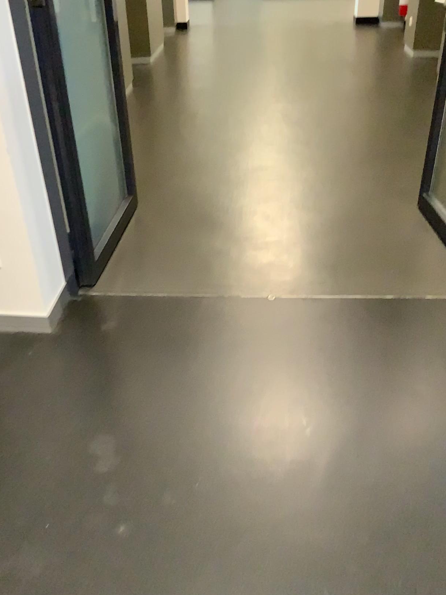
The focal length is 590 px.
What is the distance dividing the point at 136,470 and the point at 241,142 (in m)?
3.02

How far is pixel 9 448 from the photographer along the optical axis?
6.18 feet

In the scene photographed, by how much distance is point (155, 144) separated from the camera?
429 centimetres

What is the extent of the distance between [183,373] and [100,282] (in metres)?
0.78

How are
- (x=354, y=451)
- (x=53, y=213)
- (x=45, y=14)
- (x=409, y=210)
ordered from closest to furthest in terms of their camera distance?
(x=354, y=451) → (x=45, y=14) → (x=53, y=213) → (x=409, y=210)

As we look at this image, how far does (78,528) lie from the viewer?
1630 millimetres

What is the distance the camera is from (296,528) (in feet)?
5.28

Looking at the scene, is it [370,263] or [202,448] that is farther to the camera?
[370,263]

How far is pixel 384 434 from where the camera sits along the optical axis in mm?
1886

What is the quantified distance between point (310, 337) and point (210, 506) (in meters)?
0.87

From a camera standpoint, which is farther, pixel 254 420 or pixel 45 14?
pixel 45 14

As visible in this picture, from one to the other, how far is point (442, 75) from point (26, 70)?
1982 millimetres

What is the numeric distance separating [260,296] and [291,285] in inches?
6.3

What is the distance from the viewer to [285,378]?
2.12 m

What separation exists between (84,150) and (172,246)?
65 centimetres

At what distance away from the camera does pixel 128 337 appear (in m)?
2.37

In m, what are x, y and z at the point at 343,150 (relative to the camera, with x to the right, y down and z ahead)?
(0.83, -1.02, 4.07)

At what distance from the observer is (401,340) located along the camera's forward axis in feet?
7.49

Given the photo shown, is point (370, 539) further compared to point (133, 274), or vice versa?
point (133, 274)

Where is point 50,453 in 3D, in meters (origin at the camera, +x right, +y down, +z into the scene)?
(-0.55, 0.50, 1.86)

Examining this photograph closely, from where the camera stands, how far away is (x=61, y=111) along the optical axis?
90.6 inches

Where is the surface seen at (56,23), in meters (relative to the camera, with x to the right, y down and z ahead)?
(-0.63, -1.03, 2.19)

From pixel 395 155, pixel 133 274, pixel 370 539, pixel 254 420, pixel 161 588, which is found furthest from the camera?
pixel 395 155
